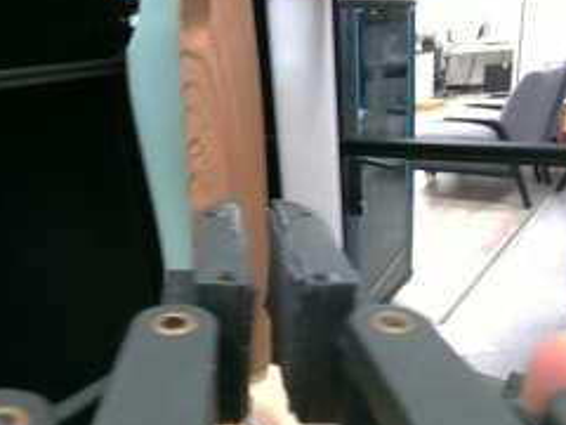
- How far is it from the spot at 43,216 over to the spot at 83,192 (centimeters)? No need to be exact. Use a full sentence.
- Measured in 3D, the distance from the spot at 43,216 to the spot at 83,192 is 12 cm.
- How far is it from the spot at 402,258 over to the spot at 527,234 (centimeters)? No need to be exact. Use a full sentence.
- Measured in 3D, the distance from the spot at 402,258 to the spot at 527,234 is 91 cm.
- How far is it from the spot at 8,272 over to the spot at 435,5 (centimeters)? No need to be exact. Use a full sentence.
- Measured in 3D, the distance from the spot at 8,272 to the spot at 435,5 is 438 cm.
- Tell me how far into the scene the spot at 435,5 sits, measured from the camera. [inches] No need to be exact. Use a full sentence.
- The spot at 435,5 has a depth from the camera of 180 in.
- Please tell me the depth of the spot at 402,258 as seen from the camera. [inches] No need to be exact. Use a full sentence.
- The distance from the camera to the spot at 402,258 is 86 in.
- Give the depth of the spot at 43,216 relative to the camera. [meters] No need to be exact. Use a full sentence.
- Seen from the camera, the spot at 43,216 lies at a depth of 1.17 m.
